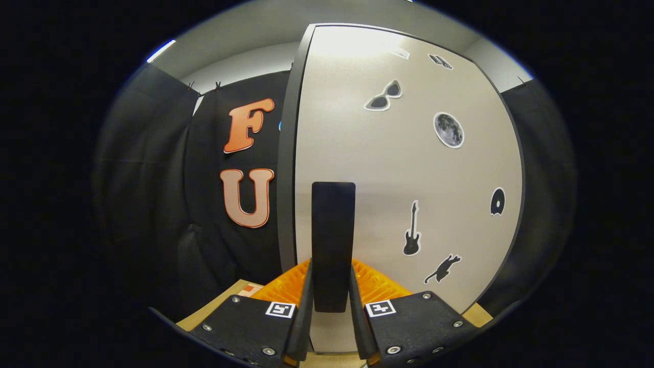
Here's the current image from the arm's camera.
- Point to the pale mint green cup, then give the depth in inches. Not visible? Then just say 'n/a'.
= n/a
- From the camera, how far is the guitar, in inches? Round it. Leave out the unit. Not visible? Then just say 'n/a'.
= 6
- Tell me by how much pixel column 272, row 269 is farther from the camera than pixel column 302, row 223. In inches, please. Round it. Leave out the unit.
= 22
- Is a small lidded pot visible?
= No
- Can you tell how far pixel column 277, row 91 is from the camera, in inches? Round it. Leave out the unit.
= 26
